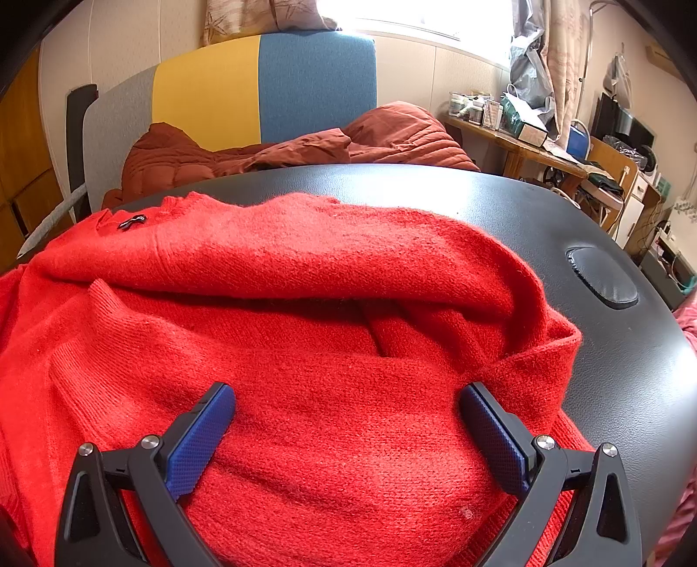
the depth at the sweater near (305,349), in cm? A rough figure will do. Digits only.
13
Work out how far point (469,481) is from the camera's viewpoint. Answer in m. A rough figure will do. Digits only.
0.07
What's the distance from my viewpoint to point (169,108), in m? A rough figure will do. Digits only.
0.54
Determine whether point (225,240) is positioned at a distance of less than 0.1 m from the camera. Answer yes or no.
No.
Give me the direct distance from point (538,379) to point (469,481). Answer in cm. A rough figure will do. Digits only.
5
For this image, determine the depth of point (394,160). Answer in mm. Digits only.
416
